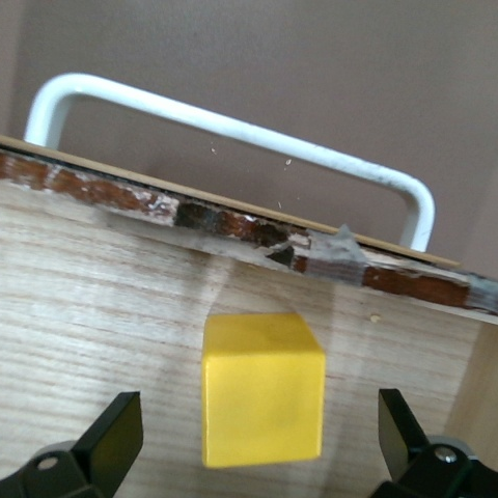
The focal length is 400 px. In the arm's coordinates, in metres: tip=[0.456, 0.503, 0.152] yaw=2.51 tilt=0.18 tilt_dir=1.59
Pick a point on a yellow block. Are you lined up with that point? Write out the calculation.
Yellow block: pixel (261, 387)
Going straight down, the gripper lands at: (260, 396)
Offset right in the picture ≈ 0.000 m
Offset up in the picture ≈ 0.012 m
Picture right, in the arm's axes = (cos(yaw), sin(yaw)) = (cos(2.51), sin(2.51)) = (-0.807, 0.590)
Picture up, in the arm's axes = (-sin(yaw), cos(yaw)) = (-0.590, -0.807)
Move = offset right × picture right + offset up × picture up = 0.000 × (-0.807, 0.590) + 0.012 × (-0.590, -0.807) = (-0.007, -0.010) m
Goal = tip + move = (0.456, 0.503) + (-0.007, -0.010) = (0.449, 0.493) m
Distance to move = √((-0.007)² + (-0.010)²) = 0.012 m
Lined up (within 0.02 m)? 0.012 < 0.02, so yes
